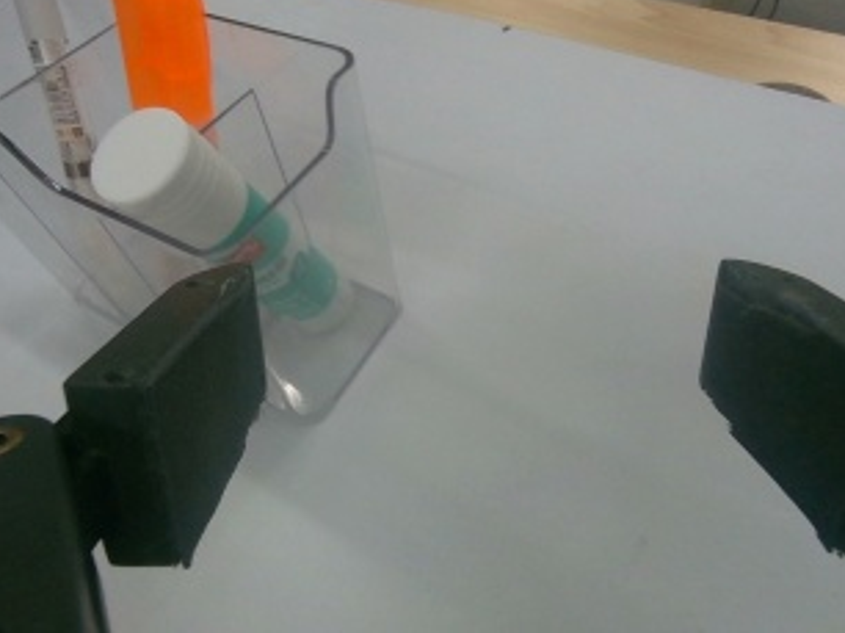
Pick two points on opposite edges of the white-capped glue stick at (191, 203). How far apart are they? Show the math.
Physical size ~ 7.6 cm
Opposite edges: (112, 131), (326, 327)
Size in pixels = sqrt((326 - 112)**2 + (327 - 131)**2) = 290 px
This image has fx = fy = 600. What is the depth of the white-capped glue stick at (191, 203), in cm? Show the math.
Depth = focal length * physical size / size in pixels = 600 * 7.6 / 290 = 15.7 cm
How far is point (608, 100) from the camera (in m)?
0.293
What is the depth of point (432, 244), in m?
0.244
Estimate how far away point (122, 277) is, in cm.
17.4
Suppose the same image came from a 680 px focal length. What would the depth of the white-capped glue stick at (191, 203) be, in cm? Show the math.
Depth = focal length * physical size / size in pixels = 680 * 7.6 / 290 = 17.8 cm
